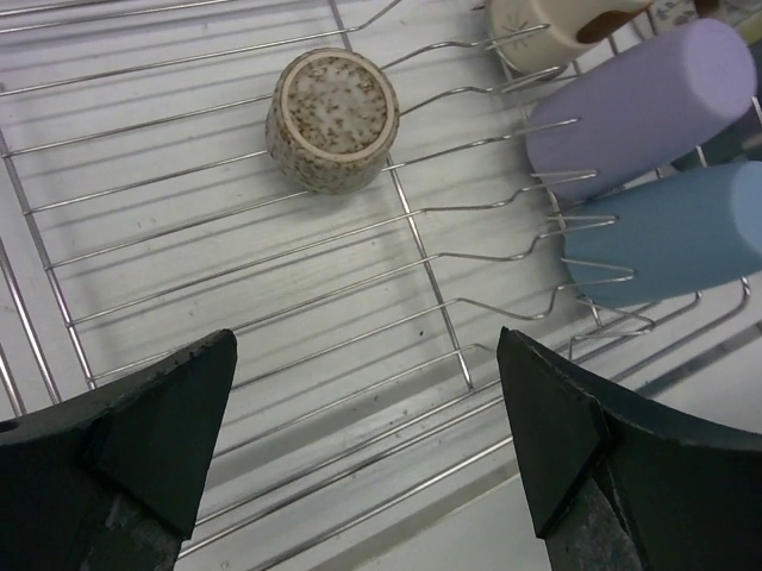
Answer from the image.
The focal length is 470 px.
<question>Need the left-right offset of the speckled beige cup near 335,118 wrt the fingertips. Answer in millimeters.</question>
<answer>left by 18 mm</answer>
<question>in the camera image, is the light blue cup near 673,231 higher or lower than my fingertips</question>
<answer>higher</answer>
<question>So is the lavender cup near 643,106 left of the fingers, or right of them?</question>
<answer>right</answer>
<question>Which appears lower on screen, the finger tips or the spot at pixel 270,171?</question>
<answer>the finger tips</answer>
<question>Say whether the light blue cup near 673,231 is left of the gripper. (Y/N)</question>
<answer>N</answer>
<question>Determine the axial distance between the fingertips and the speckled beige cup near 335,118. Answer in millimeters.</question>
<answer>142 mm</answer>
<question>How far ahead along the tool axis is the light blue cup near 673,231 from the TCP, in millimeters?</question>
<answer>104 mm</answer>
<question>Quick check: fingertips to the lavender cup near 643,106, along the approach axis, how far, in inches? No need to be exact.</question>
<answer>6 in</answer>
